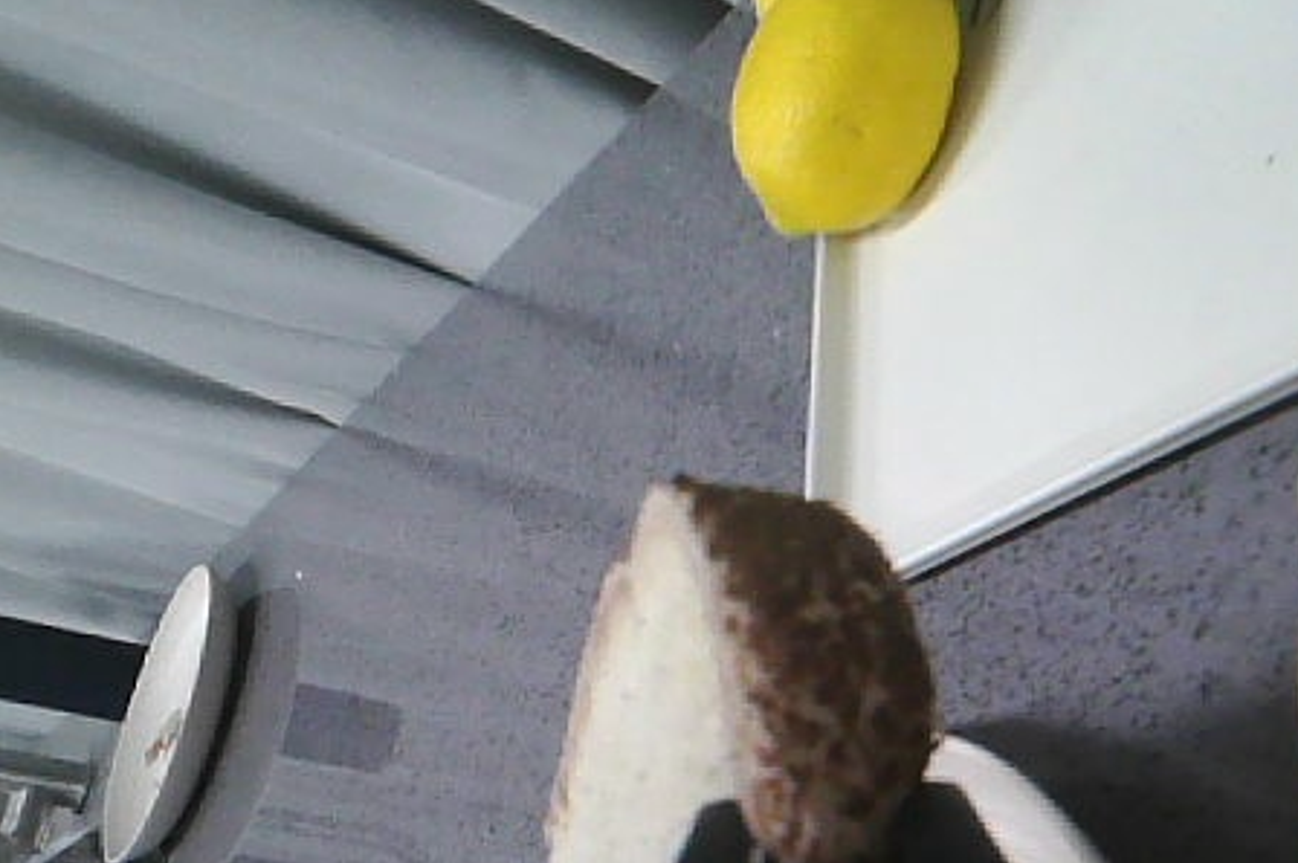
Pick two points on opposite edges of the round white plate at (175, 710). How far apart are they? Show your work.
True size ≈ 20.3 cm
Edge pixels: (123, 860), (219, 581)
Size in pixels = √((219 - 123)² + (860 - 581)²) = 295 px
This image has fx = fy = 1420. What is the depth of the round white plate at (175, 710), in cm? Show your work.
Depth = focal length × true size / size in pixels = 1420 × 20.3 / 295 = 97.7 cm
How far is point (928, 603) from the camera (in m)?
0.377
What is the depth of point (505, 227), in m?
0.782
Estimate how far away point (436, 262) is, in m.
0.823
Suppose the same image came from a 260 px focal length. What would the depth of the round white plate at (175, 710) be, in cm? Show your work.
Depth = focal length × true size / size in pixels = 260 × 20.3 / 295 = 17.9 cm
